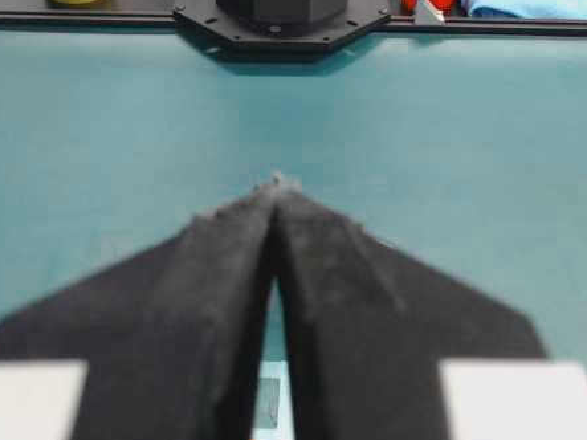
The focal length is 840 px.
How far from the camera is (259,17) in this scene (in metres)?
0.85

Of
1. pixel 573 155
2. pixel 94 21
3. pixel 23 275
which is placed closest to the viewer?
pixel 23 275

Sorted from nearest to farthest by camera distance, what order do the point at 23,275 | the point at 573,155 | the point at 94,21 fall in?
the point at 23,275, the point at 573,155, the point at 94,21

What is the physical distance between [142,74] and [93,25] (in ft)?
0.45

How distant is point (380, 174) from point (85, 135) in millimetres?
253

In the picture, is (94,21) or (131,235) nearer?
(131,235)

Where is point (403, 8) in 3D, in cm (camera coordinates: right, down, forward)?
(12.8, -24.7, 97.8)

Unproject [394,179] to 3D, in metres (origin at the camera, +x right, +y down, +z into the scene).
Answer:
(0.079, -0.032, 0.667)

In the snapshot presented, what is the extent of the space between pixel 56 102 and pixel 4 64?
0.358ft

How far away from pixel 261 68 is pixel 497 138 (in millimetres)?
250

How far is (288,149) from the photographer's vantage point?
0.70m

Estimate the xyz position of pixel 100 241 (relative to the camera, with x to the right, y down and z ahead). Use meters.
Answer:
(-0.134, 0.015, 0.582)

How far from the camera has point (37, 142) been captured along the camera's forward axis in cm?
70.0

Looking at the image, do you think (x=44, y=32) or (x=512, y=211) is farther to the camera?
(x=44, y=32)

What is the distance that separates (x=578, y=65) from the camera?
87.3 cm

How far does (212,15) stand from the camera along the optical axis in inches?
34.50

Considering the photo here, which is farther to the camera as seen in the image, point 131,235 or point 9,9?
point 9,9

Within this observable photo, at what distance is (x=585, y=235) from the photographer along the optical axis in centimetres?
61.2

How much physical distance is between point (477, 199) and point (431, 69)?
0.25m

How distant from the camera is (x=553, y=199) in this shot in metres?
0.65

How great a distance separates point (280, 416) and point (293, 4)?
0.51m

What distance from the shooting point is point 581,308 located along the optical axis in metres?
0.54

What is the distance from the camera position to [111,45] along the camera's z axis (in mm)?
878
